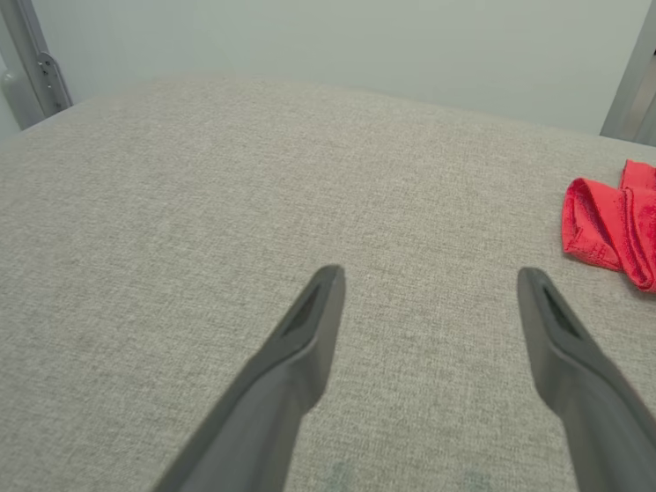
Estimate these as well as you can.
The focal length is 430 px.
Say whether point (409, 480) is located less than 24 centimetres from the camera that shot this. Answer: yep
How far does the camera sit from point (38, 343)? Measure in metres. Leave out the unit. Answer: 0.199
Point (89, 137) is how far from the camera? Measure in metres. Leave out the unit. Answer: 0.341
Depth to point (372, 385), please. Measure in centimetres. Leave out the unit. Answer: 17.1
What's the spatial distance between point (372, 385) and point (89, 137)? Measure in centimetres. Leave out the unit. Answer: 28.3
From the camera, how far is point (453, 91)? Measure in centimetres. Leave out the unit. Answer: 65.4
